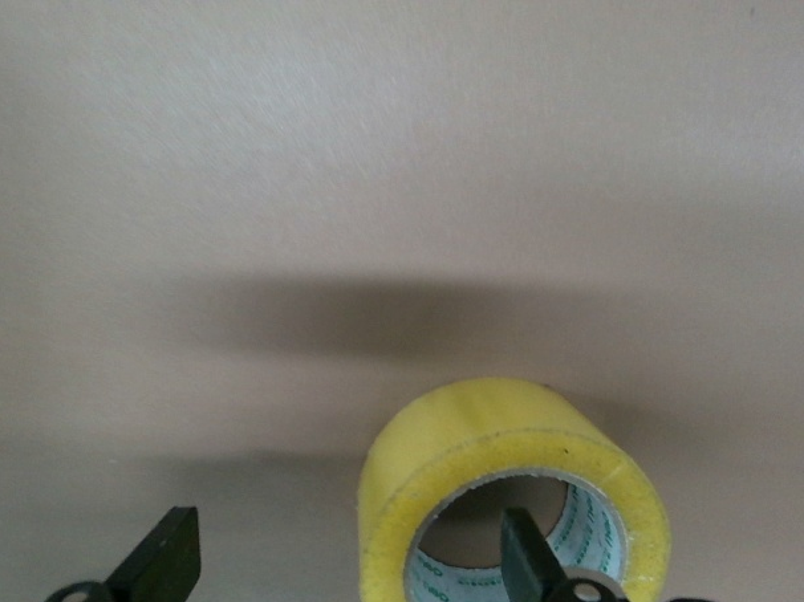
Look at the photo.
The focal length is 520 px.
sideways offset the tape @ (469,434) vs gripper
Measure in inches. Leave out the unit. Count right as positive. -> +1.4
